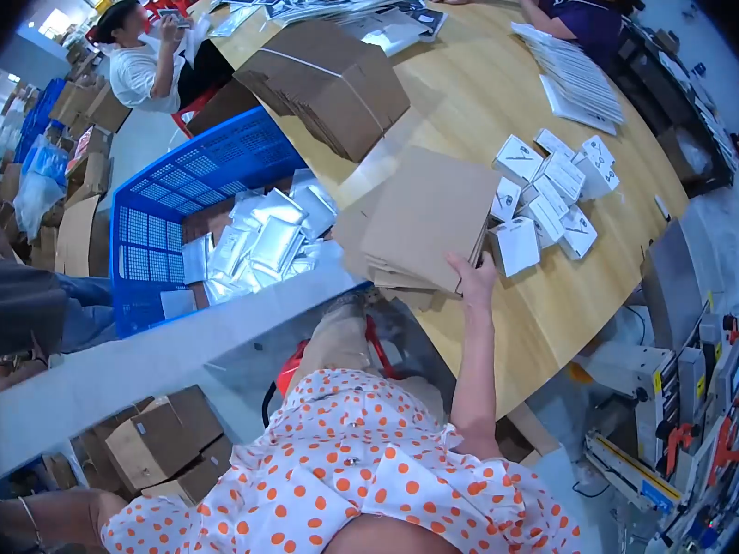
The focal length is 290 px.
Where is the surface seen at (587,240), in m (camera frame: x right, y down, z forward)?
(0.525, -0.095, 0.537)

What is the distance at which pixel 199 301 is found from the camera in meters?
1.251

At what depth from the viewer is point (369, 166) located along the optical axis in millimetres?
638

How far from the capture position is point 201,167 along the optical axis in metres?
1.016

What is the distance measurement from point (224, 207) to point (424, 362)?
129.6 cm

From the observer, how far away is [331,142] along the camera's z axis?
0.601 metres

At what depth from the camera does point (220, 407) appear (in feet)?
4.145

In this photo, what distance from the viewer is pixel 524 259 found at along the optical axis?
1.774 ft

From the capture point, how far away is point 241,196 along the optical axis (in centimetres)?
133.3

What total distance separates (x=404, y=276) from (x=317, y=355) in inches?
9.86

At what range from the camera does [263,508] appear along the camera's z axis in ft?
0.543

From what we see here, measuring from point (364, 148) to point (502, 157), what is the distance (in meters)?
0.325

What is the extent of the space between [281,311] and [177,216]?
1271 mm

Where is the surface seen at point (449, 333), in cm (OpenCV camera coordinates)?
(16.9, 12.0, 58.3)

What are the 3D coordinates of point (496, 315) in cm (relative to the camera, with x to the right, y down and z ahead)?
(28.4, 8.4, 58.8)

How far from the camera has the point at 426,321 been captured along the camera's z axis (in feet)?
1.949

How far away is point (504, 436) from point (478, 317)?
129.0 cm

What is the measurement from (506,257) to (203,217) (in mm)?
1474

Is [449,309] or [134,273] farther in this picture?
[134,273]
